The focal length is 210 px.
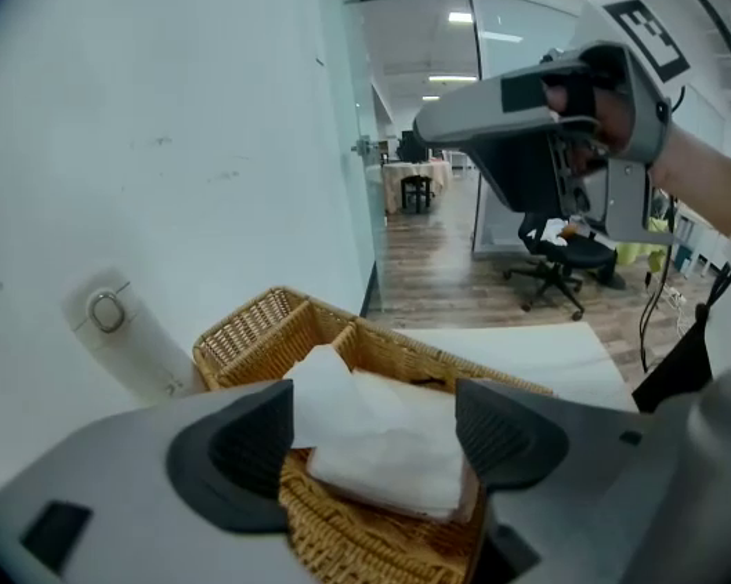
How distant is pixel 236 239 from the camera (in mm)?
348

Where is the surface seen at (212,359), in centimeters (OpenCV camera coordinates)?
(-15.3, 6.9, 17.9)

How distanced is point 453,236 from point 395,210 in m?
1.137

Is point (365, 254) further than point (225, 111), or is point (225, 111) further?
point (365, 254)

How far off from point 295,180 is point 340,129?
0.468 meters

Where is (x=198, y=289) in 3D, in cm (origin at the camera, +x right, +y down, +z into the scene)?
(-25.6, -0.1, 27.2)

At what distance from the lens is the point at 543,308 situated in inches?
42.35

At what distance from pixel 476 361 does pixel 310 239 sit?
567mm

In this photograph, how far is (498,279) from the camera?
1.369m

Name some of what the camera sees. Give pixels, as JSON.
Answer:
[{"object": "brown woven box", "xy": [254, 333]}, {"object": "folded tissues", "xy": [390, 448]}]

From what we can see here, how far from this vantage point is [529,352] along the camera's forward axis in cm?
20.4

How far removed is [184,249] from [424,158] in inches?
111.00

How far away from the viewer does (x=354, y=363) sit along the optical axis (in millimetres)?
184

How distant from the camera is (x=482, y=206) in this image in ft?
4.765

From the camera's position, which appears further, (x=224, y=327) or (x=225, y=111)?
(x=225, y=111)

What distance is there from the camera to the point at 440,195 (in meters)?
2.929

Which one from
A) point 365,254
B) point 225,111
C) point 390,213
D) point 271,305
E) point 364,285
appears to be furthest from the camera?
point 390,213

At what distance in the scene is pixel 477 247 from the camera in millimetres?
1655
